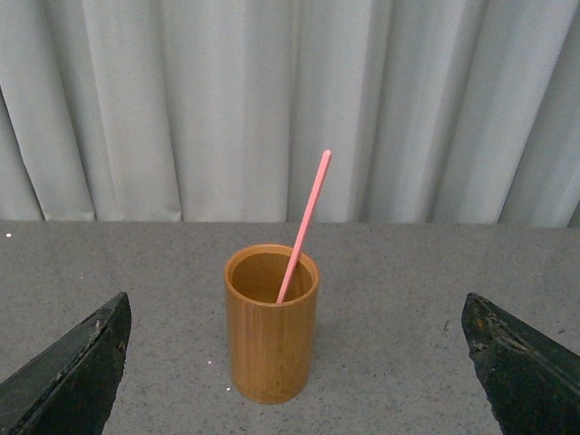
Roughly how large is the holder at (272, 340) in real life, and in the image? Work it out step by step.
Actual span ≈ 14.8 cm
Opposite edges: (272, 244), (272, 402)
Span in the image = 402 − 244 = 158 px
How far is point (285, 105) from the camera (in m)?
0.576
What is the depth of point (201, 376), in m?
0.408
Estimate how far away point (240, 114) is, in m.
0.565
